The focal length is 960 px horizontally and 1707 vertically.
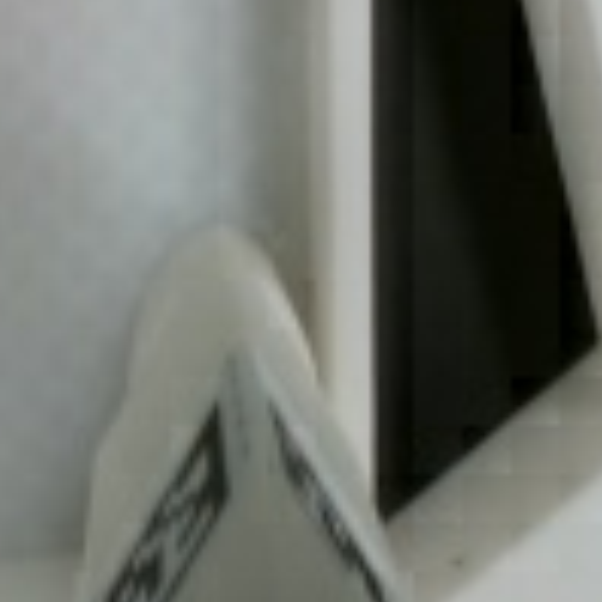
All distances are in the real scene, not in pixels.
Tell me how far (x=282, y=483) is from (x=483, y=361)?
0.365 feet

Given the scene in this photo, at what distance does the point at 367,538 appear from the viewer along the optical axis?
12.3cm

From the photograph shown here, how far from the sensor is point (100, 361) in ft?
0.607

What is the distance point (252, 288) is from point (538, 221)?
0.071 meters

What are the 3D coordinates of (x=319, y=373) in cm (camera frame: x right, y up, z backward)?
(0.3, -0.7, -17.2)

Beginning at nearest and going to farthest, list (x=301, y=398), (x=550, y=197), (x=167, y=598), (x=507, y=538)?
(x=167, y=598) → (x=301, y=398) → (x=507, y=538) → (x=550, y=197)

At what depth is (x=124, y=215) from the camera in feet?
0.600

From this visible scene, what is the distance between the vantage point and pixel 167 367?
150 mm

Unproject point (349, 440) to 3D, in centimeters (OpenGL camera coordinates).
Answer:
(0.8, -1.3, -16.5)

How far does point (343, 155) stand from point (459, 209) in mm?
42

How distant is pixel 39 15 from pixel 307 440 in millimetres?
86

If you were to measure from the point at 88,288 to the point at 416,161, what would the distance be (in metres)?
0.066

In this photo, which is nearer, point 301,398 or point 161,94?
point 301,398

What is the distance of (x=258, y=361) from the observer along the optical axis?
0.408 ft

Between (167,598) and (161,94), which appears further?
(161,94)

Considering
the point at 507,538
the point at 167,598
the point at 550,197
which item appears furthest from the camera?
the point at 550,197

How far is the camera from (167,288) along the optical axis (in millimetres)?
177

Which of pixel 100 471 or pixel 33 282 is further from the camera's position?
pixel 33 282

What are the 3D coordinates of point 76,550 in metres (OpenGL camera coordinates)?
(-0.045, -0.028, -0.189)

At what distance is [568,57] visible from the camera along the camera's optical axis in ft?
0.590

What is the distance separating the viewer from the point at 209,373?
0.423 ft

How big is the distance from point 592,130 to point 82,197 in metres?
0.093

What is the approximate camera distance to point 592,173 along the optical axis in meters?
0.183
